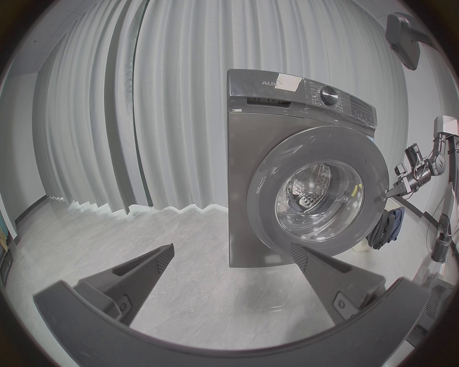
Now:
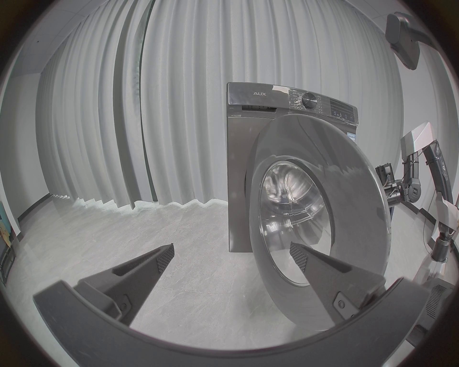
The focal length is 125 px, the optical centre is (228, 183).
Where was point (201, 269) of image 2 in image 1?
[198, 286]
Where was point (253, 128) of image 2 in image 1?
[261, 127]
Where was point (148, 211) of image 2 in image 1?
[143, 217]
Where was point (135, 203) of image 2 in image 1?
[130, 207]
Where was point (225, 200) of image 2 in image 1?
[224, 206]
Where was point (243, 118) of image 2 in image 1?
[247, 114]
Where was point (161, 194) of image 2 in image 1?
[157, 198]
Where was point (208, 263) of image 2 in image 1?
[206, 279]
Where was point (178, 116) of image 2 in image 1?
[174, 114]
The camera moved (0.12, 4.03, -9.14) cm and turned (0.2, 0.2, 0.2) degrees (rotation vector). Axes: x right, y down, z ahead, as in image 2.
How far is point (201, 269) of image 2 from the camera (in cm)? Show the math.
Match in image 1: (198, 286)
Lens distortion: too large to triangulate
Depth ~ 58.2 cm
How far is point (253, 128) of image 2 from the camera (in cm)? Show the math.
Match in image 1: (261, 127)
Lens distortion: small
Without the rotation = (261, 127) rotated by (-0.2, -0.2, -0.2) degrees = (260, 127)
Parallax in x = 260 - 253 = 7 px, too small to triangulate
Depth ~ 40.1 cm
